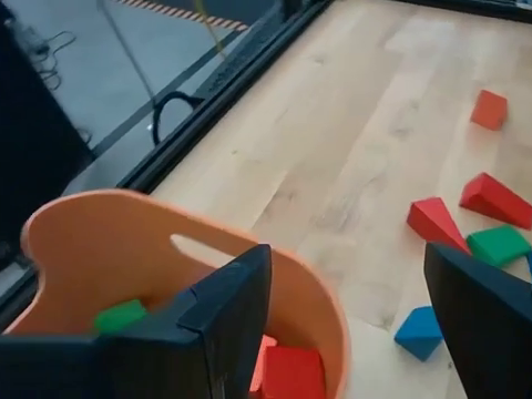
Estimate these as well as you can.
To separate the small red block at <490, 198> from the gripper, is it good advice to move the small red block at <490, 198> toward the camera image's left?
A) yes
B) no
B
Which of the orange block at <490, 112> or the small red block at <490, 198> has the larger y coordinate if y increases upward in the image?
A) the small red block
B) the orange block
B
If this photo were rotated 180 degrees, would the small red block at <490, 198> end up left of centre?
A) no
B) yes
B
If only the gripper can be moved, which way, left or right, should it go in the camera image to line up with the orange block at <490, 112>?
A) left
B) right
B
